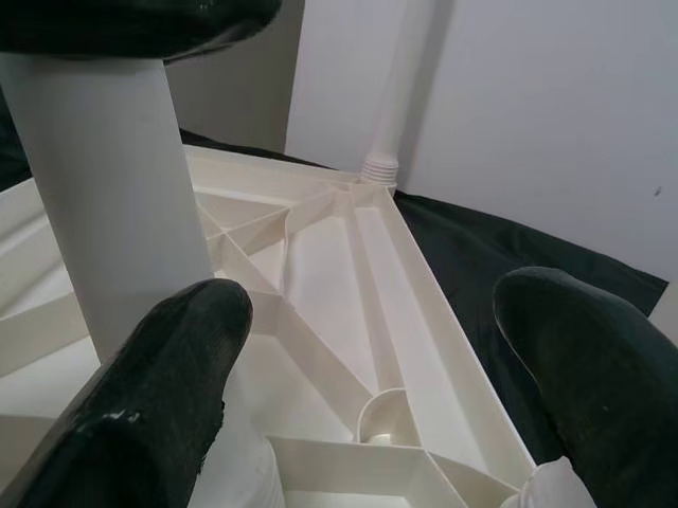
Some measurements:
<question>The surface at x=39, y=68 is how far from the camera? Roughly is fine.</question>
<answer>0.07m</answer>
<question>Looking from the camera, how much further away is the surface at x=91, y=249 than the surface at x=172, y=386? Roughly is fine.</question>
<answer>0.02m</answer>
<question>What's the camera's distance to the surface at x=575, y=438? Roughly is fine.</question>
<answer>0.07m</answer>
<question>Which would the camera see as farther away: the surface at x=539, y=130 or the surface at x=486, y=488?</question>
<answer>the surface at x=539, y=130</answer>
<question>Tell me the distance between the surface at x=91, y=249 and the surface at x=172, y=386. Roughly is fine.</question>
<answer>0.04m</answer>
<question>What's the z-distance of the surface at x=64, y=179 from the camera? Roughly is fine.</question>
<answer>0.08m</answer>
